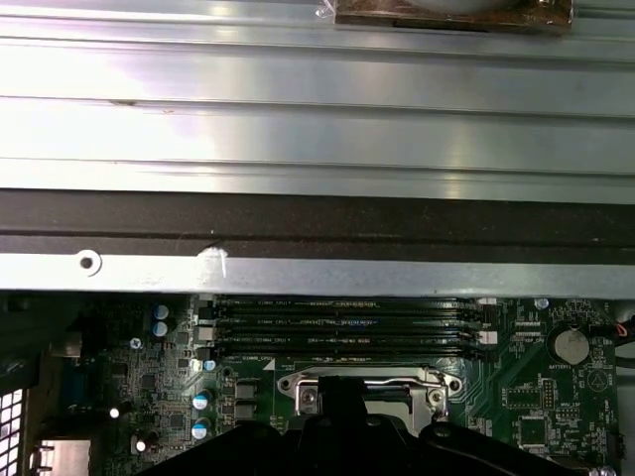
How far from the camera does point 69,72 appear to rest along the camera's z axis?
0.252m

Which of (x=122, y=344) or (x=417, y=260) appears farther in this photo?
(x=122, y=344)

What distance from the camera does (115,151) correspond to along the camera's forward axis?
0.251m

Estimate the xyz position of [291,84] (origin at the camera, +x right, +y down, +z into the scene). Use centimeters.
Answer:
(-1.7, -10.4, 25.6)

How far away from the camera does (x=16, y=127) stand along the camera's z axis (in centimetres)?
25.0

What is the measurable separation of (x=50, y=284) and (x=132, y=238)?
17 millimetres

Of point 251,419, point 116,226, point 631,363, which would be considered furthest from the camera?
point 631,363

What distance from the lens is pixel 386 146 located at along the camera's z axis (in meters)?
0.255

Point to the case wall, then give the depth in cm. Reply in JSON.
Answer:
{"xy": [317, 273], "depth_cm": 7.3}

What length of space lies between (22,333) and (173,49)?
7.79 inches

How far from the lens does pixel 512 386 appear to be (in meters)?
0.221

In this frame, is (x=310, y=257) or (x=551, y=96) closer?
(x=310, y=257)

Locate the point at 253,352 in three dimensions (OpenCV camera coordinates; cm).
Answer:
(-3.5, 6.0, 21.5)

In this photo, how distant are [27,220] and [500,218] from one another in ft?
0.286

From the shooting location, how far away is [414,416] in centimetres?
20.9

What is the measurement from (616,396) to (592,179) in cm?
13.4

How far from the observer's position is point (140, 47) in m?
0.254

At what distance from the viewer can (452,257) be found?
74 millimetres
